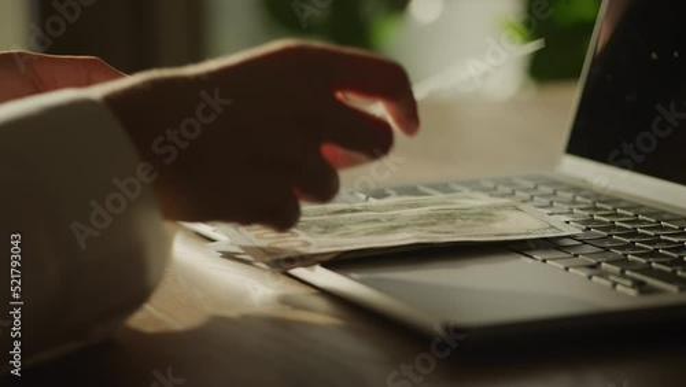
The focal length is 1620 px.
How far back from the lens is the trackpad, in centimetres?
57.3 centimeters
Please estimate how far the trackpad at 478,286 lies from the dollar bill at 394,225. I need it in centimetres.
8.4 centimeters
How long is the laptop key at 604,257 at its longest point, in centimetres?
1.8 centimeters
